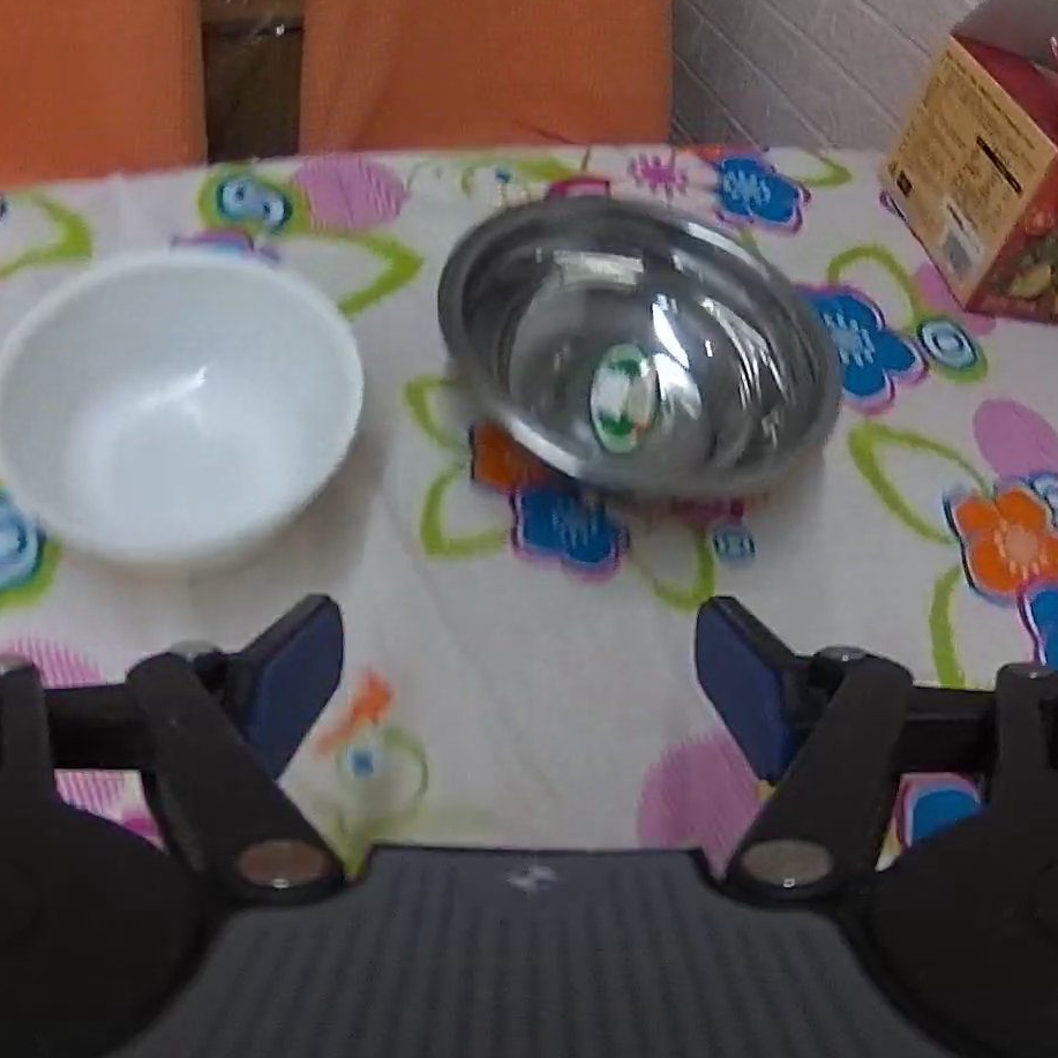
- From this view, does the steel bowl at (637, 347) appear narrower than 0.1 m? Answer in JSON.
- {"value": false}
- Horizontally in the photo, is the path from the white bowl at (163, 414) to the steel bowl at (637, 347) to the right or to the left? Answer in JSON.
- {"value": "right"}
